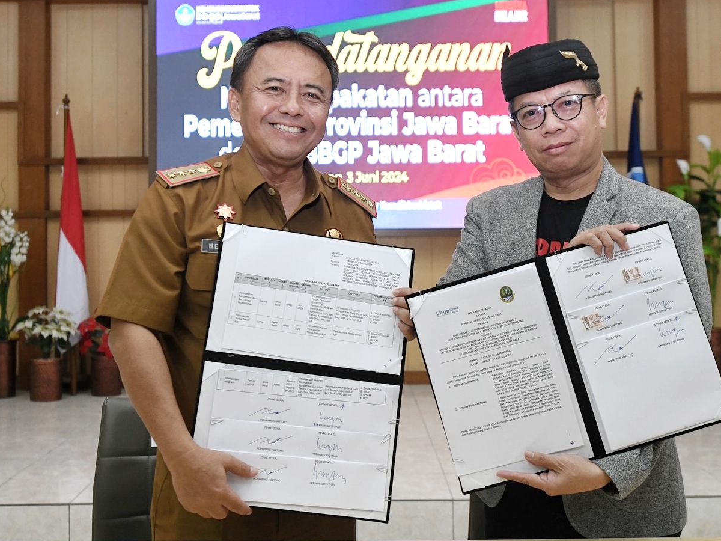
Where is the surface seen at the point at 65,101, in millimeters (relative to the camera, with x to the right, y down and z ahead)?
(-2129, -1215, 5360)

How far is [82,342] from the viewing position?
16.5 feet

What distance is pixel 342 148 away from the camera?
5197 mm

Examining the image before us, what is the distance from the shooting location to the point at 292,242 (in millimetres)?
1192

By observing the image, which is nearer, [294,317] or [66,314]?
[294,317]

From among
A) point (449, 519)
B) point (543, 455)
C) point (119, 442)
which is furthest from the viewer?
point (449, 519)

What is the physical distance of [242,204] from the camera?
1367 mm

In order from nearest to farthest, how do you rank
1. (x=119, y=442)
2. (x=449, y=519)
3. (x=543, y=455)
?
(x=543, y=455) → (x=119, y=442) → (x=449, y=519)

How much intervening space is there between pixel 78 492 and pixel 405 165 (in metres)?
3.18

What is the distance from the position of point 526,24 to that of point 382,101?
3.72 ft

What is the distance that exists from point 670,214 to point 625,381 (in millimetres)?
316

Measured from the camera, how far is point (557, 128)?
1.28 meters

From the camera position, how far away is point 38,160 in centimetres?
545

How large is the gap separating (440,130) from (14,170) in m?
3.16

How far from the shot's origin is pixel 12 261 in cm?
508

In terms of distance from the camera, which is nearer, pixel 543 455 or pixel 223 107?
pixel 543 455

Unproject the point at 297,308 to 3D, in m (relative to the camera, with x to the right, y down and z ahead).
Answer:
(-0.10, 0.06, 1.18)

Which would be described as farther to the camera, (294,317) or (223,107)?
(223,107)

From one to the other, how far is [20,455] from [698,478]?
116 inches

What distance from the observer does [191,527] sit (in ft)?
4.27

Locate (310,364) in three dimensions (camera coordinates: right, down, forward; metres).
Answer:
(-0.08, 0.15, 1.17)

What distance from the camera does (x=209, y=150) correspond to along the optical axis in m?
5.15

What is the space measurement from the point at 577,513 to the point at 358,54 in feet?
14.4
